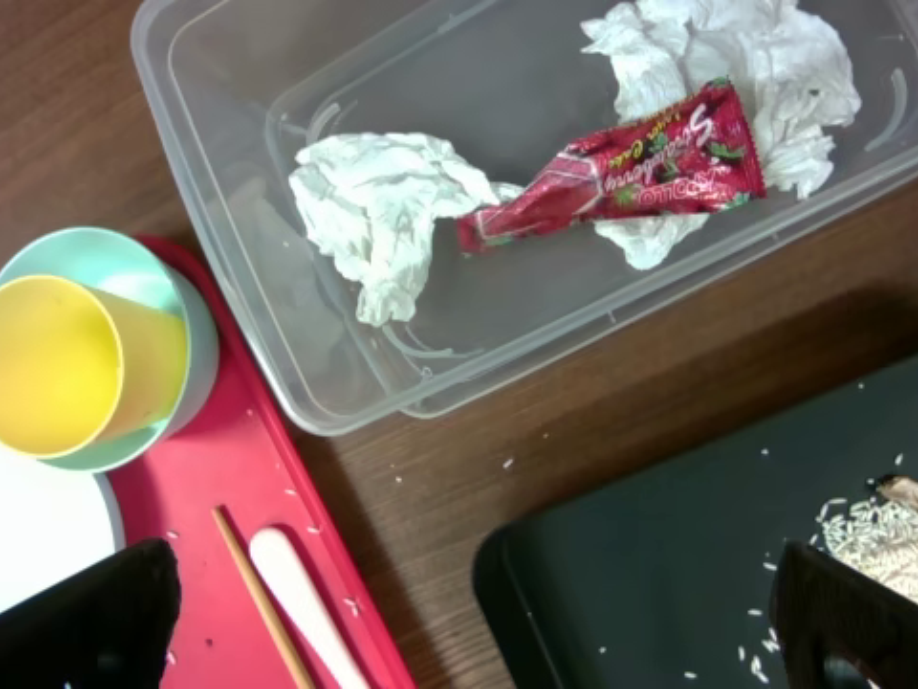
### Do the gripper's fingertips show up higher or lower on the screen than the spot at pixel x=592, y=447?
lower

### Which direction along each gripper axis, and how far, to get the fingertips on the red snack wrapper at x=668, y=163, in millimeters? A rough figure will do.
right 84 millimeters, up 30 millimeters, forward 209 millimeters

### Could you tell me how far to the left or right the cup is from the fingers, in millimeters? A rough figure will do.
left 189 millimeters

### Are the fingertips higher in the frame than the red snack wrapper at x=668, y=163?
no

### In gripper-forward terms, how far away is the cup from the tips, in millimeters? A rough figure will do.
187 millimeters

